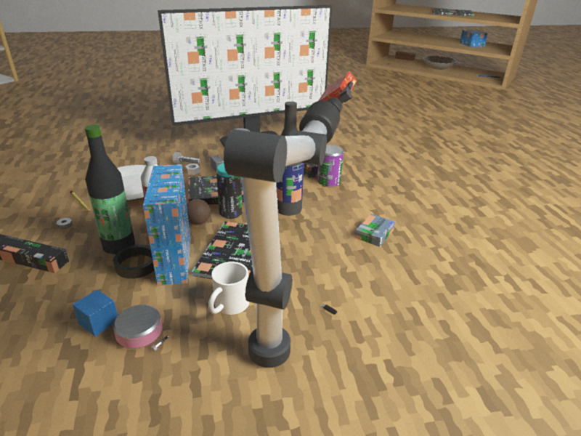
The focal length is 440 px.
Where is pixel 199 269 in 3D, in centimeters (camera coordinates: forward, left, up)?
(99.0, 20.4, -11.4)

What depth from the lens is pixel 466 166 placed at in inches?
59.21

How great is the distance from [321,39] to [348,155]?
0.41m

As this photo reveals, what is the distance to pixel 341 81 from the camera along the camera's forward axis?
39.57 inches

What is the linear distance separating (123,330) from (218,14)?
98.8cm

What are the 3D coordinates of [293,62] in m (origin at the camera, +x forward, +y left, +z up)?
(1.515, -0.011, 0.530)

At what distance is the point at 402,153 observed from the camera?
1.58 meters

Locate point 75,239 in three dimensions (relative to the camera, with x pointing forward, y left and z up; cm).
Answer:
(109.7, 53.1, -5.3)

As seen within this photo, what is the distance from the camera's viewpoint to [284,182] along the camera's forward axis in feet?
3.80

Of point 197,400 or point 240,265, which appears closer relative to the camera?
point 197,400

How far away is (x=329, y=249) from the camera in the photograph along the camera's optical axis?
1.08 m

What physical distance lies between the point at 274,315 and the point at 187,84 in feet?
3.11

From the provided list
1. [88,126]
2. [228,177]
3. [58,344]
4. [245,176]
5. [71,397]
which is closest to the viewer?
[245,176]

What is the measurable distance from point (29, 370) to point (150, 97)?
60.68 inches

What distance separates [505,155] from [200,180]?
3.525ft

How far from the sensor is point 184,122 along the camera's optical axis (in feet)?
4.84

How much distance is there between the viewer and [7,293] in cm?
93.0

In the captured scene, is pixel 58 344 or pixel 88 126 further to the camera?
pixel 88 126

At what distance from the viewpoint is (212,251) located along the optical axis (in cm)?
104.8

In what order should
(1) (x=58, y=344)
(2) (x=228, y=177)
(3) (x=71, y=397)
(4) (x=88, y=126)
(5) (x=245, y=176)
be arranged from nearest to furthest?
1. (5) (x=245, y=176)
2. (3) (x=71, y=397)
3. (1) (x=58, y=344)
4. (4) (x=88, y=126)
5. (2) (x=228, y=177)

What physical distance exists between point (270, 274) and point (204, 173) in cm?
81.2

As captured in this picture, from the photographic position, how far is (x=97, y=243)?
1.08 m

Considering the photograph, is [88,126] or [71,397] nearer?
[71,397]
